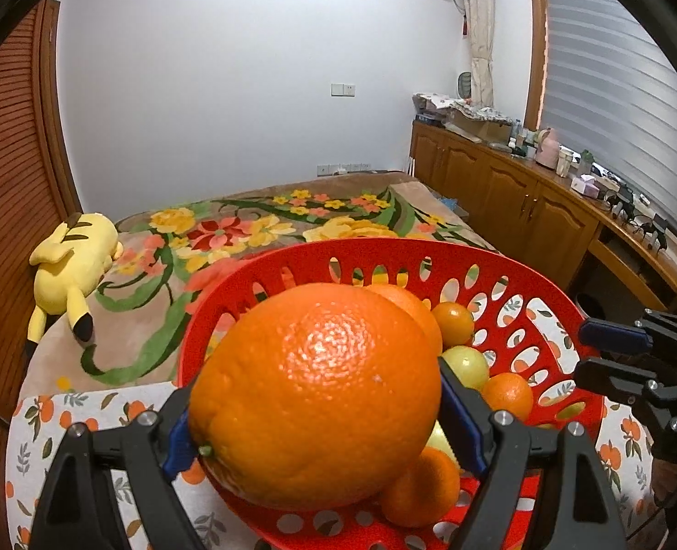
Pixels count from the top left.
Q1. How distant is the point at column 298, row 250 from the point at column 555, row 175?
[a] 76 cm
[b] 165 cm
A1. [b]

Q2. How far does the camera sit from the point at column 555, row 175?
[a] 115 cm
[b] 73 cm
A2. [a]

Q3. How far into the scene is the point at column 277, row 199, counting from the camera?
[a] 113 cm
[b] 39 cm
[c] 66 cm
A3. [a]

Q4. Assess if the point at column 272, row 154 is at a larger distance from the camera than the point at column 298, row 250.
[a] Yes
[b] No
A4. [a]

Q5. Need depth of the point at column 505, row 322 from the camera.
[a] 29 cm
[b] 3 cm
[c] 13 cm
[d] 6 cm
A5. [a]

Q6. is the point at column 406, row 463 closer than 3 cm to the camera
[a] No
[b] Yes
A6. [a]

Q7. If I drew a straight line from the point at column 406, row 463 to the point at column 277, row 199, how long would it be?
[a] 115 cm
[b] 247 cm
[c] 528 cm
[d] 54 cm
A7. [a]

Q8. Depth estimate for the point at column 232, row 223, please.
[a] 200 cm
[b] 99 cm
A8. [b]

